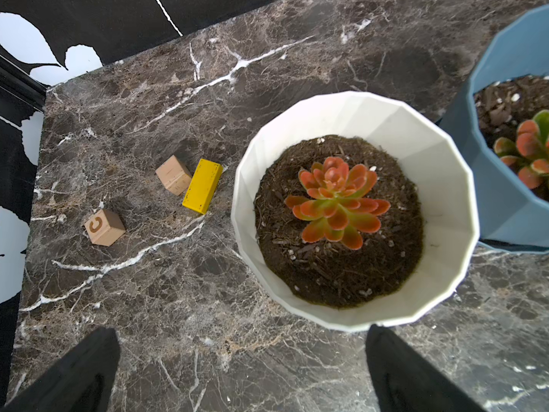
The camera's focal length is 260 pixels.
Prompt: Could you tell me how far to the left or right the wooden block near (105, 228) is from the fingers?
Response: 16.2 centimeters left, more or less.

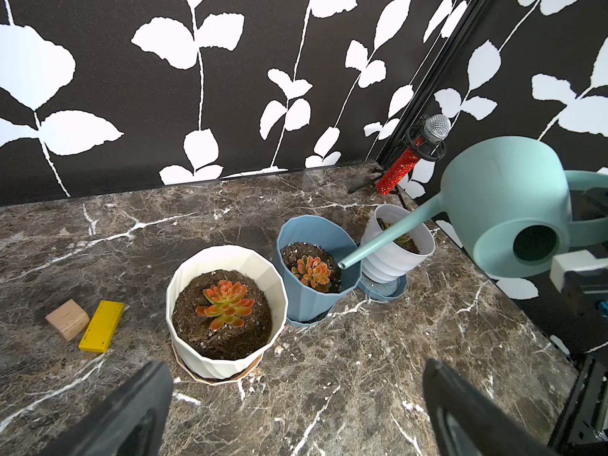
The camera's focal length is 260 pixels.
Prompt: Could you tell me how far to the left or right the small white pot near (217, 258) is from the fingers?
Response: 10.6 centimeters left, more or less.

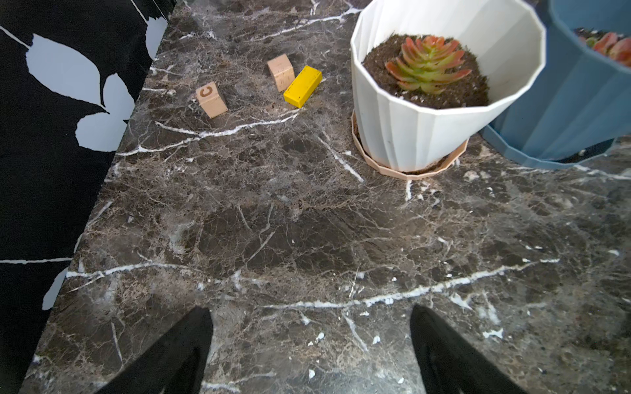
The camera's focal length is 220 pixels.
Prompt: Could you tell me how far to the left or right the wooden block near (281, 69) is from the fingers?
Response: 4.0 centimeters left, more or less.

